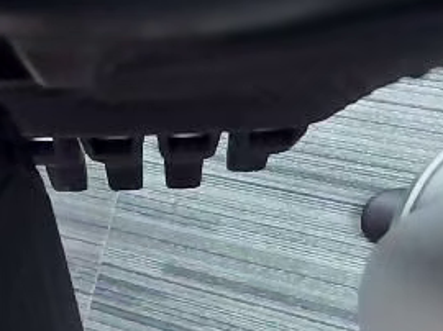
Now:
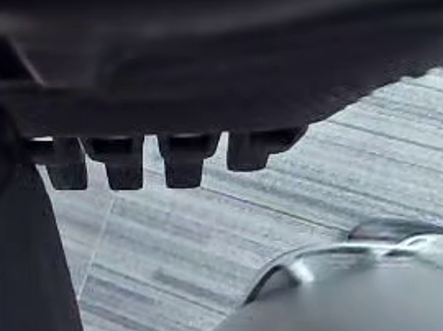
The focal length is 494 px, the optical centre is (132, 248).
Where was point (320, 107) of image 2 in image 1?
on the gripper
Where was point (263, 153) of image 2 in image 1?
on the gripper
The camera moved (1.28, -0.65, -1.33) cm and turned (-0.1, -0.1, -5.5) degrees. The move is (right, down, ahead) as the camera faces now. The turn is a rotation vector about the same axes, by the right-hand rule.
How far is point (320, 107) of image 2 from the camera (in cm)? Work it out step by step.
Same point in image 1: it moves with the camera, so can't triangulate
Depth ≈ 7.0 cm
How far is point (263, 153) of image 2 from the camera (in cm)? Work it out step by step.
Same point in image 1: it moves with the camera, so can't triangulate
Depth ≈ 10.3 cm
